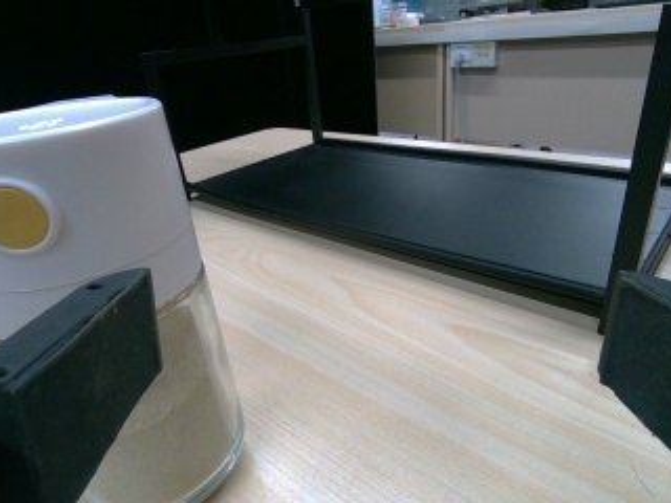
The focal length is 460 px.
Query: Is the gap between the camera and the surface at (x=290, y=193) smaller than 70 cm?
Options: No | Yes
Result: Yes
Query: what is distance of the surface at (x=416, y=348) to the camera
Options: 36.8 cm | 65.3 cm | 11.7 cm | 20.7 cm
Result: 20.7 cm
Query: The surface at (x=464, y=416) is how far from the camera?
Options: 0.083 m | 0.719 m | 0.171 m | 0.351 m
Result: 0.171 m
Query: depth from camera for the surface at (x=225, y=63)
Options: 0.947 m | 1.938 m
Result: 0.947 m
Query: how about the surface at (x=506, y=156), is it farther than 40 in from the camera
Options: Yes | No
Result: No
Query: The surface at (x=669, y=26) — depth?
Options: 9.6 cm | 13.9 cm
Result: 13.9 cm
